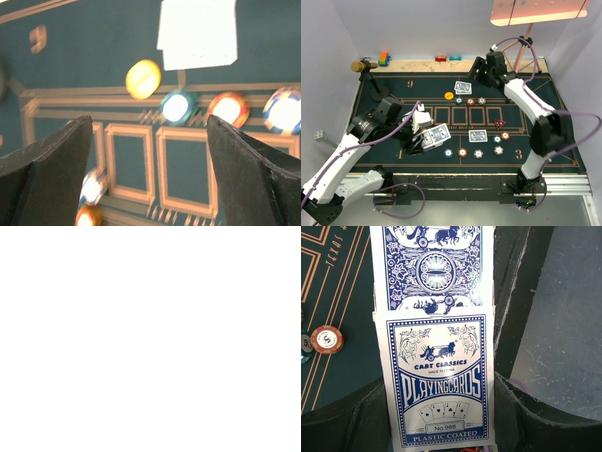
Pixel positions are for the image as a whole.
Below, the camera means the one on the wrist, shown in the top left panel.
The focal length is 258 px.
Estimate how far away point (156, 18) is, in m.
0.347
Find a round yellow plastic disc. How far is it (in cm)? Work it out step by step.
Location: (143, 78)
Endpoints: (129, 93), (157, 65)
Span in pixels = sqrt((157 - 129)**2 + (93 - 65)**2) = 40 px
Real span ~ 5.8 cm
Depth = focal length * real span / span in pixels = 258 * 5.8 / 40 = 37.4 cm
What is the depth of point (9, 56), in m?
0.531
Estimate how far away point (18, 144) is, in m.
0.533
